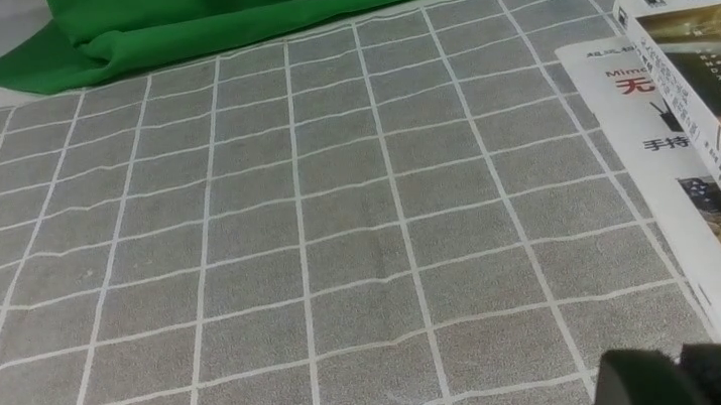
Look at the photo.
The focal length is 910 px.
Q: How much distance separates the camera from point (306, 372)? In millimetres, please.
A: approx. 322mm
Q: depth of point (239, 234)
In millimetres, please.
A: approx. 402mm
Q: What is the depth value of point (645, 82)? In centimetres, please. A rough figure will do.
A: approx. 43cm
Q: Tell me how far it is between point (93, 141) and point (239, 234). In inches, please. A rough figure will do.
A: approx. 6in
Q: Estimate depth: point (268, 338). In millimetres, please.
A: approx. 340mm
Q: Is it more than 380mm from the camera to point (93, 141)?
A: yes
